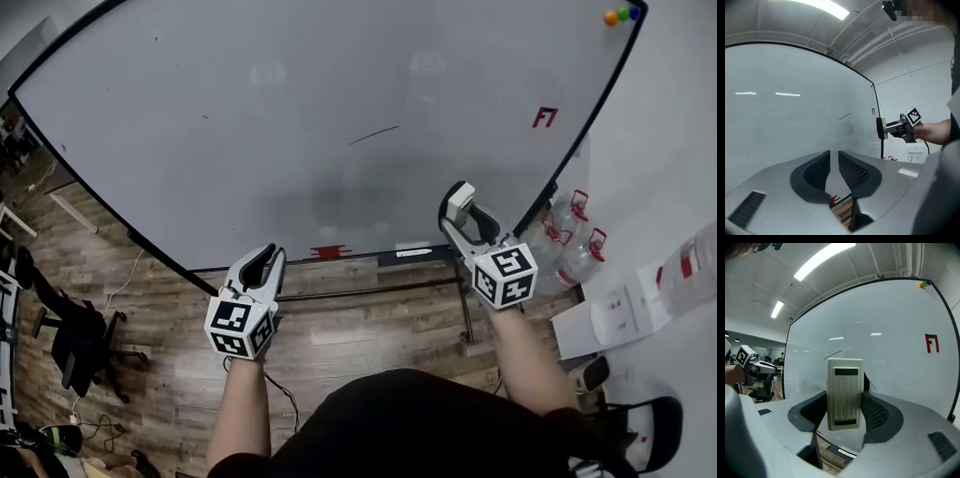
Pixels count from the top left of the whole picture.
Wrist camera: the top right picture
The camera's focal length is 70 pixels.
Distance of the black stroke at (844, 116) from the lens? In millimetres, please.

Roughly 357 millimetres from the viewpoint.

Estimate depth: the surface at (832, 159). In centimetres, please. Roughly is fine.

Approximately 28 centimetres.

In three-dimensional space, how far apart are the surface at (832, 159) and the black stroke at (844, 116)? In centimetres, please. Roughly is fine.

I get 21 centimetres.

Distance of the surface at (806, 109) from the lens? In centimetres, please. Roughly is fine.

23 centimetres.

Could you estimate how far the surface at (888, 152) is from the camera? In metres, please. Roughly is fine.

Looks like 1.30 metres.

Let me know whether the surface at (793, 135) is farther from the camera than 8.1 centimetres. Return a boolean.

True

